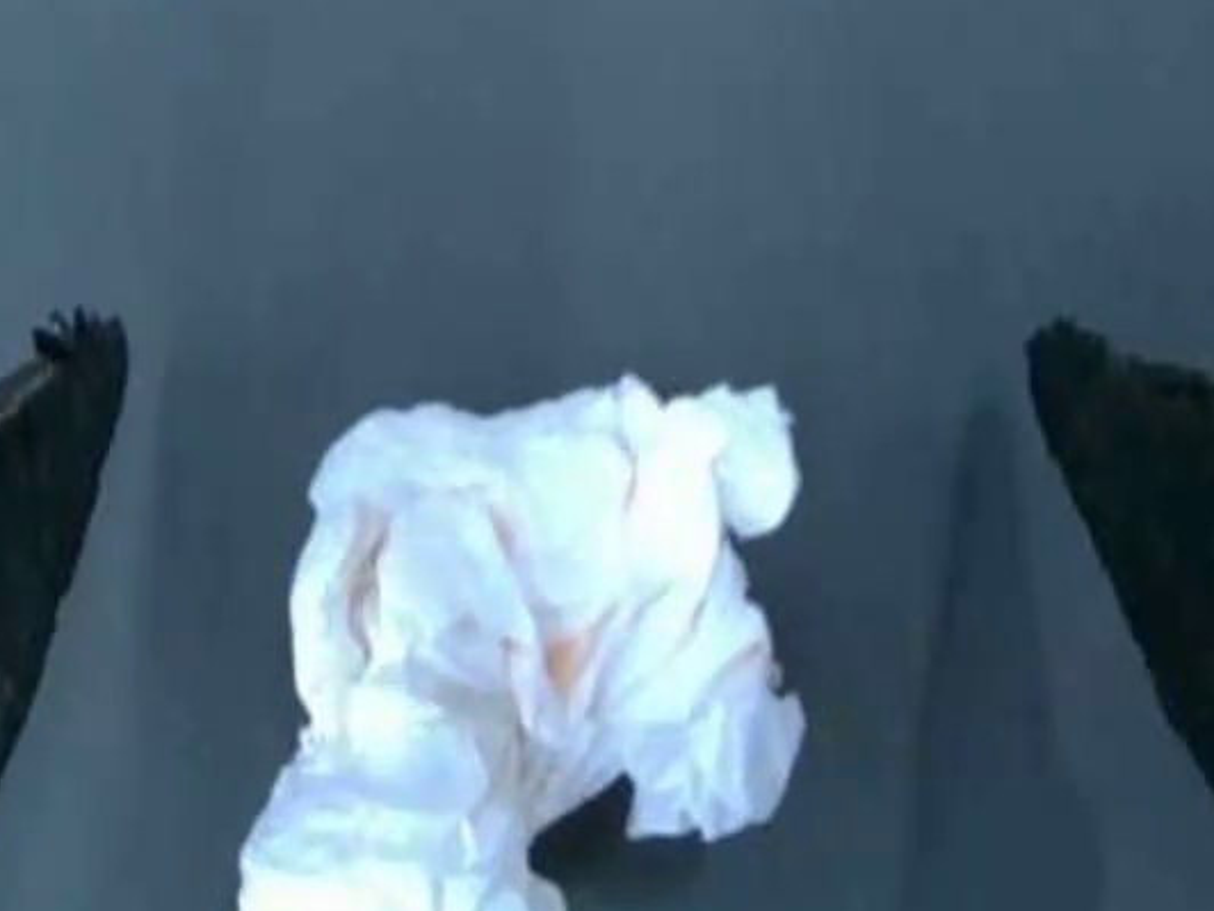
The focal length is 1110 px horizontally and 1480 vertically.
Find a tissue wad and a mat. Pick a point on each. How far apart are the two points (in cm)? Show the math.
Tissue wad: pixel (535, 679), depth ~ 9.5 cm
Mat: pixel (537, 106), depth ~ 13.8 cm
Gap across the image ~ 4.4 cm
Depth gap = 13.8 - 9.5 = 4.3 cm
Distance = sqrt(gap across the image**2 + depth gap**2) = sqrt(4.4**2 + 4.3**2) = 6.2 cm
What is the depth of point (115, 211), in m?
0.13
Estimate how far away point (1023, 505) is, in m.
0.12
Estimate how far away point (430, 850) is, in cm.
9.8
